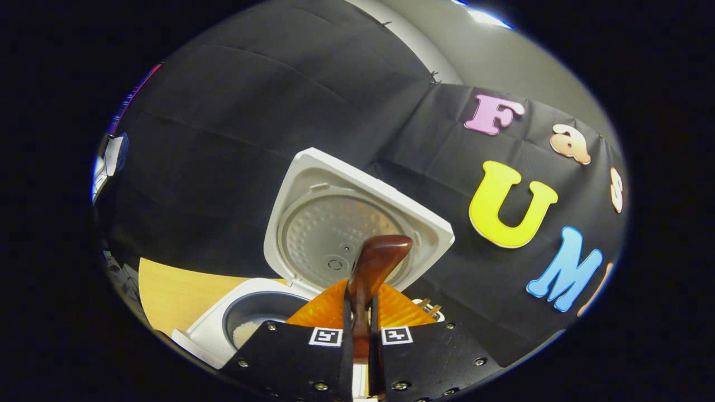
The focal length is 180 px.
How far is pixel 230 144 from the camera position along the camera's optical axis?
624 millimetres

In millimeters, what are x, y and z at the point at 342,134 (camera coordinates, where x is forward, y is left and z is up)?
(952, 89, 446)

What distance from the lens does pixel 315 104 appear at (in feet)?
2.474

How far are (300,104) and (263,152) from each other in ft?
1.053

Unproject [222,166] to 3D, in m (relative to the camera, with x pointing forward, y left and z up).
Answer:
(0.643, 0.635, 0.200)

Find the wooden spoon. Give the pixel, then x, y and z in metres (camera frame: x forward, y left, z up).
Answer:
(374, 262), at (0.089, -0.008, -0.035)

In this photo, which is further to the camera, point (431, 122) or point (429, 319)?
point (431, 122)

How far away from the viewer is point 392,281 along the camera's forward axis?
25.0cm

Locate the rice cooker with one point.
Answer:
(223, 335)

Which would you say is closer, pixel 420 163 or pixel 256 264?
pixel 420 163

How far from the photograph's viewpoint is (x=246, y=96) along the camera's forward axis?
1.792 ft

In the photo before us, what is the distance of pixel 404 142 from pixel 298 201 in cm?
72.4

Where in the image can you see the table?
(168, 287)

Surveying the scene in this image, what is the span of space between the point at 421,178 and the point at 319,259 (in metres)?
0.576

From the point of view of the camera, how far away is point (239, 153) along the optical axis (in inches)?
26.50

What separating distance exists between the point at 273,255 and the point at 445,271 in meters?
0.538

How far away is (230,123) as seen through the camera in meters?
0.571

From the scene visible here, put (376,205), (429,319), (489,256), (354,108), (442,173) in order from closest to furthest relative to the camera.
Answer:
(429,319)
(376,205)
(489,256)
(442,173)
(354,108)

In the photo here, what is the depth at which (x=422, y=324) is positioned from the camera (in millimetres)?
71

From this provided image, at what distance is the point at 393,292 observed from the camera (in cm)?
11.1
